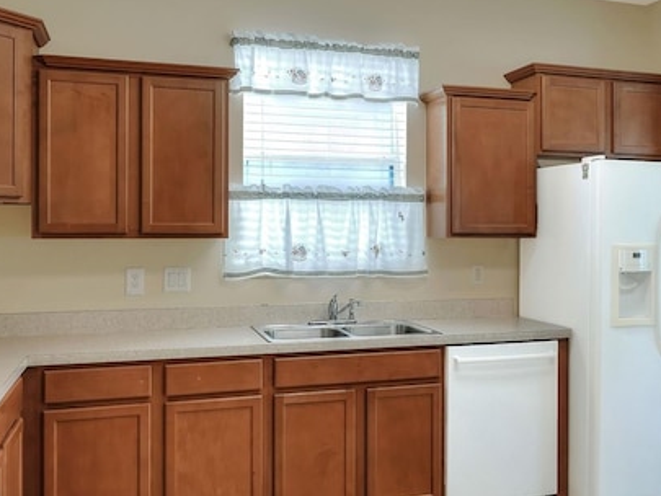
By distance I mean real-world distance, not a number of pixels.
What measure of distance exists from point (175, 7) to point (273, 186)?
37.6 inches

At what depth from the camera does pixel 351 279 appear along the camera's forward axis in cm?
391

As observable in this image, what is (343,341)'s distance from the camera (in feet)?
10.8

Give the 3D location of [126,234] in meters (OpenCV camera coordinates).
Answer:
(-0.87, -0.06, 3.33)

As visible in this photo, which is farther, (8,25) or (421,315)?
(421,315)

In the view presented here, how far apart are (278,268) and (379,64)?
1.17m

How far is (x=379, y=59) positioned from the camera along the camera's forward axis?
12.8 ft

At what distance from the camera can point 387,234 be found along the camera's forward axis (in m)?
3.92

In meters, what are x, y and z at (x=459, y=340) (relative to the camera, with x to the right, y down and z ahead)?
(0.59, 0.42, 3.41)

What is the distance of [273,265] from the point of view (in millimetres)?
3764

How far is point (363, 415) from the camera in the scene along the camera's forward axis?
3.32 metres

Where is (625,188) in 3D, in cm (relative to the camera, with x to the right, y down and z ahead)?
(137, -28, 343)

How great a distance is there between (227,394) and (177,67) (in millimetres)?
1408

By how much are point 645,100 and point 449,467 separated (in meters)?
2.26

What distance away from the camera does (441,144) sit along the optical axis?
3.79m

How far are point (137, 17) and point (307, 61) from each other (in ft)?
2.66

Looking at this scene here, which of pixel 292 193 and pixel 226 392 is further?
pixel 292 193

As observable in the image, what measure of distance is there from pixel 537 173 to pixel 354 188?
968mm

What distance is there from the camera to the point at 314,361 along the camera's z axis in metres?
3.24

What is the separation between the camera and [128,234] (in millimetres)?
3332

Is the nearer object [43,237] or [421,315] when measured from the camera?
[43,237]
